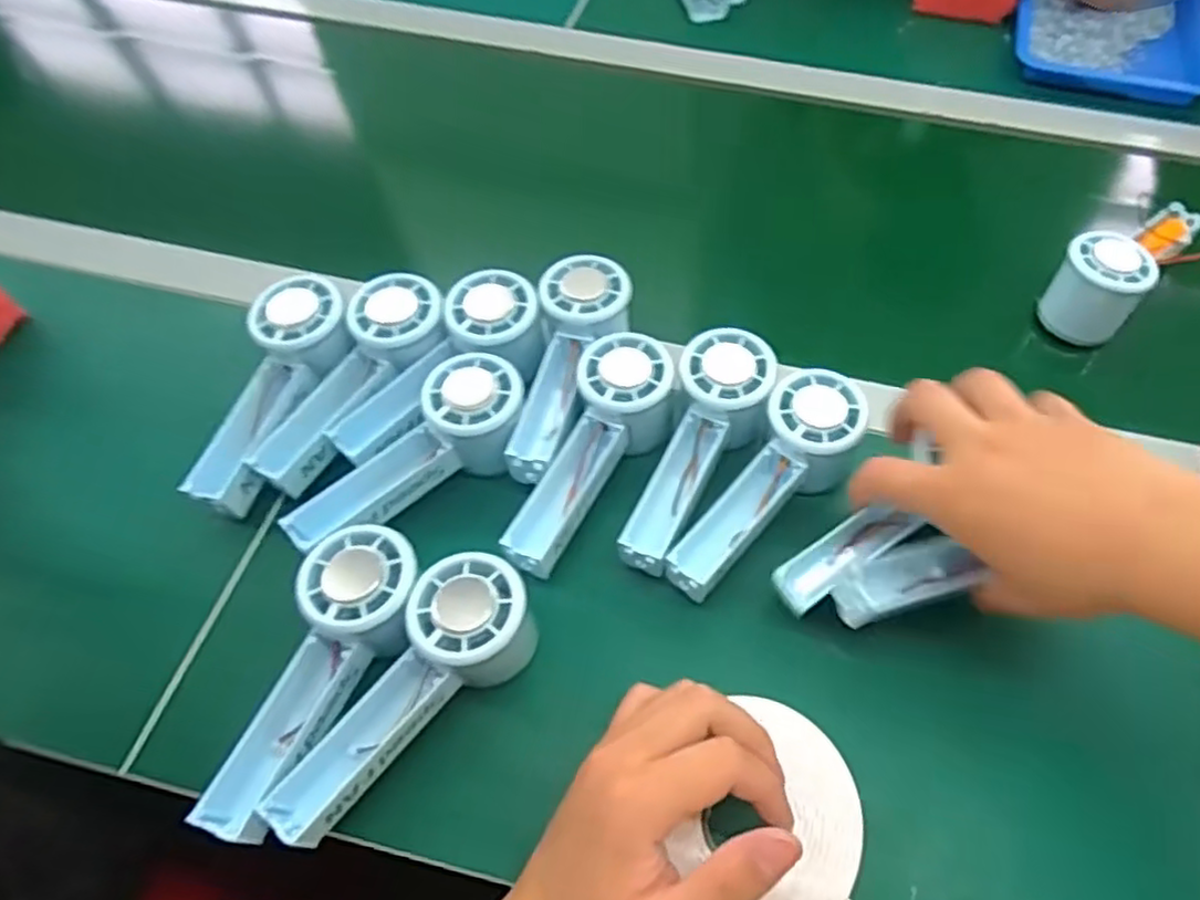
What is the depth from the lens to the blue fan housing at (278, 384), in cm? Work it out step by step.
Opposite edges: (325, 278), (211, 506)
True size parallel to the image plane ≈ 15.5 cm
Size in pixels = √((325 − 211)² + (506 − 278)²) = 255 px
Focal length ≈ 750 px
Distance from the camera = focal length × true size / size in pixels = 750 × 15.5 / 255 = 45.6 cm
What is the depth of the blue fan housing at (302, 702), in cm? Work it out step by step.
Opposite edges: (387, 526), (245, 843)
True size parallel to the image plane ≈ 17.3 cm
Size in pixels = √((387 − 245)² + (843 − 526)²) = 347 px
Distance from the camera = focal length × true size / size in pixels = 750 × 17.3 / 347 = 37.4 cm
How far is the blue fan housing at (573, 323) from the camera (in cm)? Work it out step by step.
Opposite edges: (581, 255), (535, 483)
True size parallel to the image plane ≈ 14.5 cm
Size in pixels = √((581 − 535)² + (483 − 255)²) = 233 px
Distance from the camera = focal length × true size / size in pixels = 750 × 14.5 / 233 = 46.7 cm
